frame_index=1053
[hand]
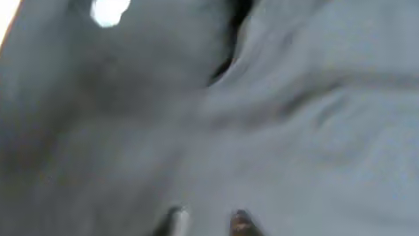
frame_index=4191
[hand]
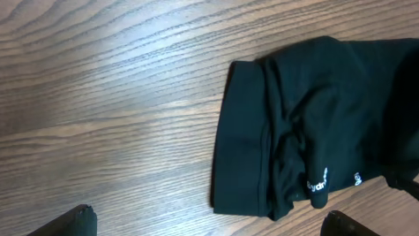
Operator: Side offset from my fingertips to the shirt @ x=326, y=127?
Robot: 14.2 cm right
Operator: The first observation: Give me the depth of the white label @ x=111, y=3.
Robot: About 18.0 cm
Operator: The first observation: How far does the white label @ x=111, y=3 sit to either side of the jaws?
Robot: 6.2 cm left
